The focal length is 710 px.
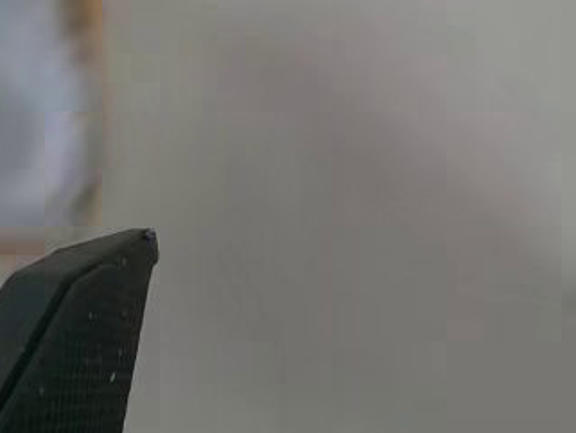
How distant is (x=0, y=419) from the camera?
6.3cm

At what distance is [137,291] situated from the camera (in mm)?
98

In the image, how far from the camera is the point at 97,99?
26.8 centimetres

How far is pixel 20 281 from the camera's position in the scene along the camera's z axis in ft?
0.258

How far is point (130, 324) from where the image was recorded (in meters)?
0.095

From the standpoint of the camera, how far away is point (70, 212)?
0.257 meters

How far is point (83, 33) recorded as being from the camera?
270 mm

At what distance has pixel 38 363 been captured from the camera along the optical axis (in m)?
0.068
